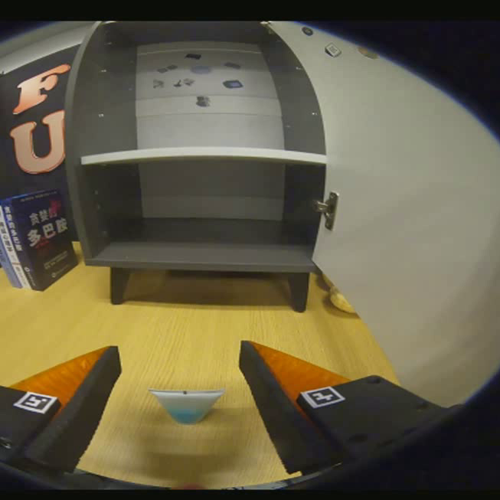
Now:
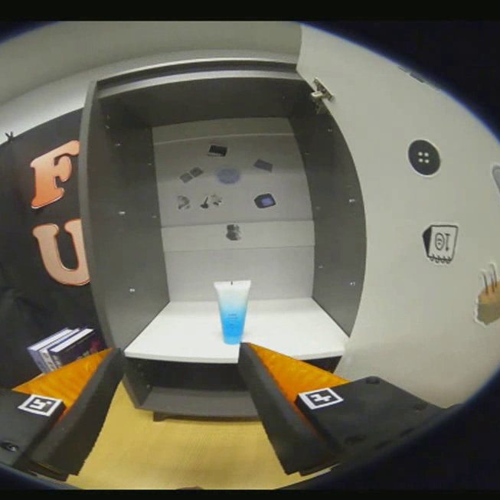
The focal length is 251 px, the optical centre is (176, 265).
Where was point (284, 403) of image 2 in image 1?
on the gripper
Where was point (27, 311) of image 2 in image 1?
out of view
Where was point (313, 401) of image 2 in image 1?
on the gripper
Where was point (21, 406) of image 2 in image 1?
on the gripper
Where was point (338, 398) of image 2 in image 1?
on the gripper
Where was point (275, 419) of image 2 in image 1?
on the gripper
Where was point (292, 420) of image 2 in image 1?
on the gripper
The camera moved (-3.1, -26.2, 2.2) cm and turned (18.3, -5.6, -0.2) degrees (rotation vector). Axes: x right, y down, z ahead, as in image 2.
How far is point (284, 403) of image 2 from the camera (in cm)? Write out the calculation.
Match in image 1: it moves with the camera, so can't triangulate
Estimated depth ≈ 8.0 cm
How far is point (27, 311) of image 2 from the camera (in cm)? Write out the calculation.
Match in image 1: out of view, so can't triangulate
Estimated depth ≈ 98.2 cm
